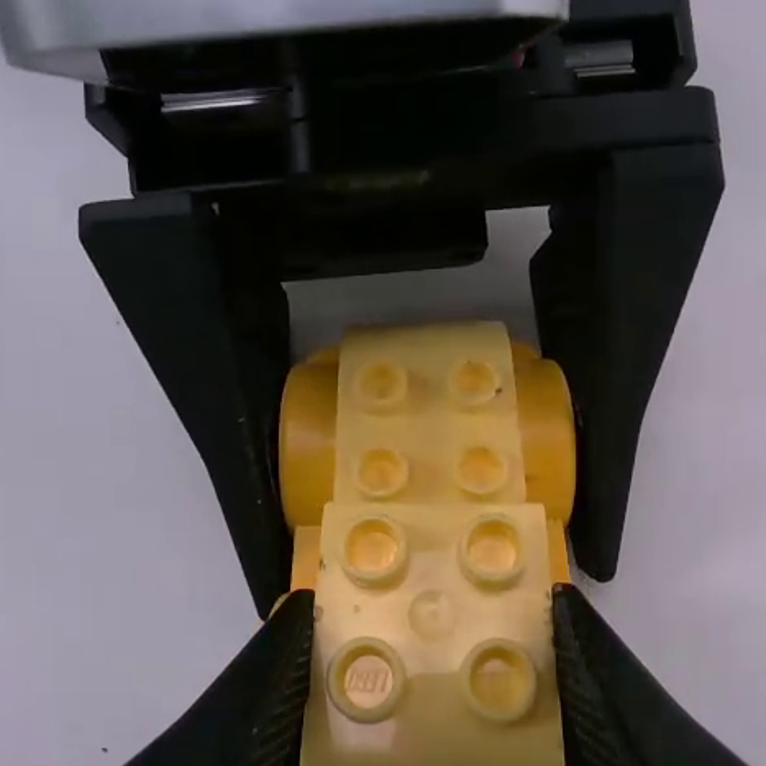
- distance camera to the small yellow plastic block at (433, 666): 82 mm.
